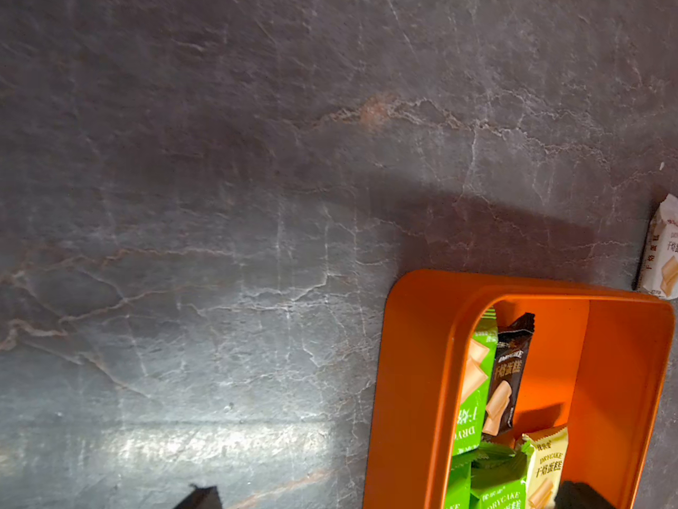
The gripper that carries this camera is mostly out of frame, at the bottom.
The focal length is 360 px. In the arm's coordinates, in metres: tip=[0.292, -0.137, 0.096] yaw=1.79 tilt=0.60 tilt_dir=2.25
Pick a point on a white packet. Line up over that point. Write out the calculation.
White packet: pixel (667, 243)
Spot straight below the gripper: (295, 380)
Offset right in the image: about 0.317 m
Offset up in the image: about 0.048 m
Image right, in the arm's axes = (cos(yaw), sin(yaw)) = (cos(1.79), sin(1.79)) = (-0.217, 0.976)
Image up, in the arm's axes = (-sin(yaw), cos(yaw)) = (-0.976, -0.217)
Move = offset right * image right + offset up * image up = 0.317 * (-0.217, 0.976) + 0.048 * (-0.976, -0.217) = (-0.116, 0.299) m
New position = tip + move = (0.292, -0.137) + (-0.116, 0.299) = (0.176, 0.162) m
Distance to move = sqrt((-0.116)^2 + 0.299^2) = 0.321 m
Lined up already (within 0.02 m)? 0.321 >= 0.02, so no
